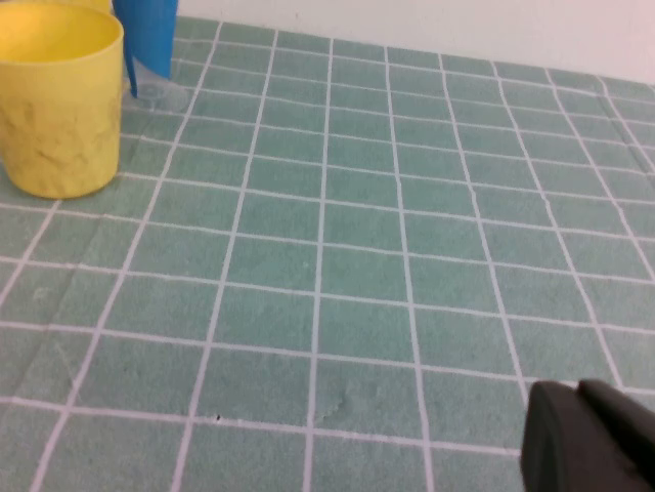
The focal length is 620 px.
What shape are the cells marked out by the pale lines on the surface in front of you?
Square
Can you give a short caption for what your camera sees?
Items on a green grid-lined surface
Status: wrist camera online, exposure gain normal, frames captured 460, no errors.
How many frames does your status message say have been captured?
460 frames
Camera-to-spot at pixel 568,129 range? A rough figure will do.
51 cm
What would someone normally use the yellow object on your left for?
It looks like a cup, which is normally used for holding drinks.
